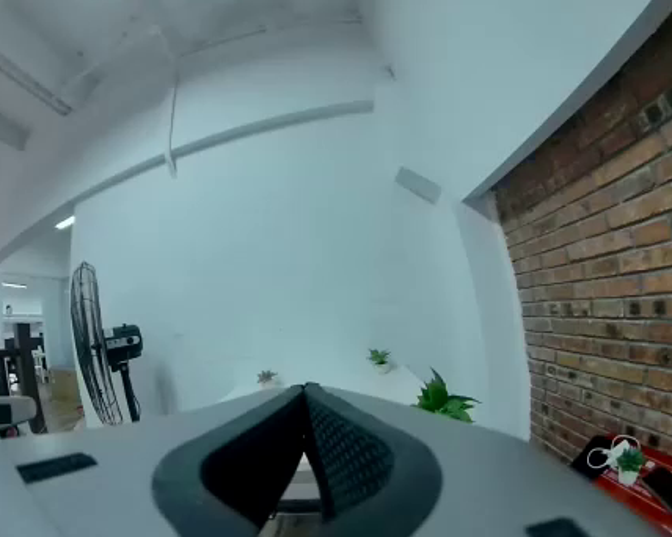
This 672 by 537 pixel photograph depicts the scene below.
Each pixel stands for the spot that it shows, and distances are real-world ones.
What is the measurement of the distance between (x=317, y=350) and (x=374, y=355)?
9.72 inches

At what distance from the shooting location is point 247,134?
3.901 feet

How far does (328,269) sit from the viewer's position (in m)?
1.079

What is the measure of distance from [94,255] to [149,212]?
535 mm

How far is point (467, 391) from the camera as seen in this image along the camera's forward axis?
974mm

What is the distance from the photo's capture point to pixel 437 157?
0.989m

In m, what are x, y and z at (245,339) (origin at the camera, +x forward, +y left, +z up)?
(1.028, 0.414, -0.335)

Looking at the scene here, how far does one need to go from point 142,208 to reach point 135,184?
0.685ft

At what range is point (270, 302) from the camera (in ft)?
3.464

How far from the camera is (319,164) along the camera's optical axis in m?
1.162

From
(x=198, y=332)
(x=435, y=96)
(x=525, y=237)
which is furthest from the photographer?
(x=198, y=332)

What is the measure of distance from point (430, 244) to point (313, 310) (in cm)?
62.7

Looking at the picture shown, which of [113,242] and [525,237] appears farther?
[113,242]

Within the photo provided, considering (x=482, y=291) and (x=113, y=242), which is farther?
(x=113, y=242)

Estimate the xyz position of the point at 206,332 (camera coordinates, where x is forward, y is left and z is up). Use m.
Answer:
(1.032, 0.624, -0.314)

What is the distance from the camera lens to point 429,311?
3.430 ft

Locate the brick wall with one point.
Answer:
[655, 225]

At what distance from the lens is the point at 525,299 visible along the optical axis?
0.836 metres
